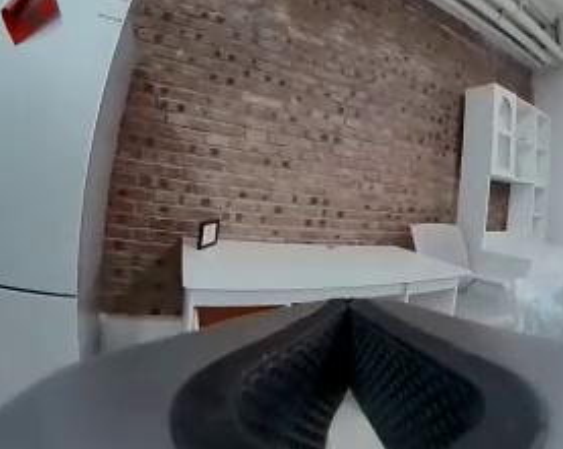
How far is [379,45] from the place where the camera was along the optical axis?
1656 mm

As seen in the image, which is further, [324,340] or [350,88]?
[350,88]

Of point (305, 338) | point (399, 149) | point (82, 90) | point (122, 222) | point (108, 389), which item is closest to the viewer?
point (108, 389)

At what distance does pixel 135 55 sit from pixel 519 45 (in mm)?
3095

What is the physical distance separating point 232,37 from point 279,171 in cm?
72.2

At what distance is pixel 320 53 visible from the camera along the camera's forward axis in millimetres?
1537

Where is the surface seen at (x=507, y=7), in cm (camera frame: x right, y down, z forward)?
(162.4, -156.0, 150.2)

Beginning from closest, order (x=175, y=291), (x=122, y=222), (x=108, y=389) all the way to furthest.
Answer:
(x=108, y=389)
(x=122, y=222)
(x=175, y=291)

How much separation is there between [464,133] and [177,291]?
2.12m

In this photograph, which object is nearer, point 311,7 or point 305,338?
point 305,338

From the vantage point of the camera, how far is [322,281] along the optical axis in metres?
1.09

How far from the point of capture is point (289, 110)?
1535 mm

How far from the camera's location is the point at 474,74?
6.588 feet

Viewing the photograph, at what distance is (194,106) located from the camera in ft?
4.52

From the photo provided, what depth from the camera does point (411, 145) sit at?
73.11 inches

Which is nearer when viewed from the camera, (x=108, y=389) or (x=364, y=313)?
(x=108, y=389)

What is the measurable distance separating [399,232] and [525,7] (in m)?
2.52

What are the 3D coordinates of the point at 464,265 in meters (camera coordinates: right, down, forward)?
(1.158, 0.308, 1.801)

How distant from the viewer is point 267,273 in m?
1.11

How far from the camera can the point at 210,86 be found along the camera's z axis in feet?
4.53

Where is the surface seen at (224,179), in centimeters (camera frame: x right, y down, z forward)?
(-27.5, -20.8, 149.0)

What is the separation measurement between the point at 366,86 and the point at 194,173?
1.11 m

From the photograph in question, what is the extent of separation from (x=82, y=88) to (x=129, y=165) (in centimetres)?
65.1
